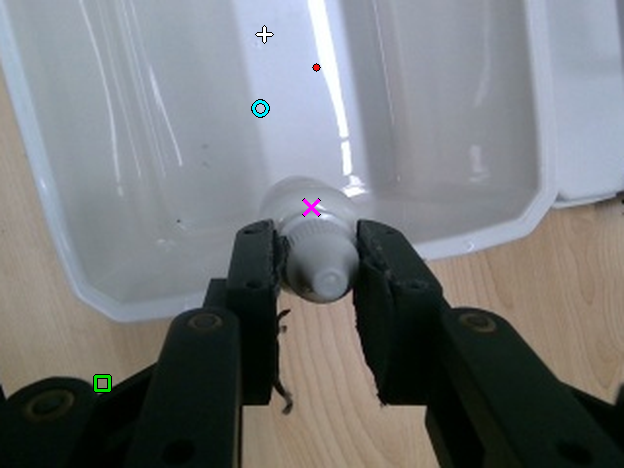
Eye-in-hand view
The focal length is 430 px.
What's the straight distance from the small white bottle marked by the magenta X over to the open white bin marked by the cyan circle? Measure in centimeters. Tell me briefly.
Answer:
Looks like 16.0 cm.
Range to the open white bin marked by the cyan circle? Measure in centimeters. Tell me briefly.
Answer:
Looks like 26.0 cm.
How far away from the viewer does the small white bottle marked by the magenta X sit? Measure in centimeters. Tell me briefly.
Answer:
12.0 cm from the camera.
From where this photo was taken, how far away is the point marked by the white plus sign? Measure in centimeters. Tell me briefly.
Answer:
25.4 cm or so.
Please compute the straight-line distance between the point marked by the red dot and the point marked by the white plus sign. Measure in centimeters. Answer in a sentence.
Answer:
That's roughly 3.7 cm.
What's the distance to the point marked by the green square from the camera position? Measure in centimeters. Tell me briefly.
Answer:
27.4 cm, roughly.
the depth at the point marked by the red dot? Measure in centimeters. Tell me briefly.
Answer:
26.0 cm or so.
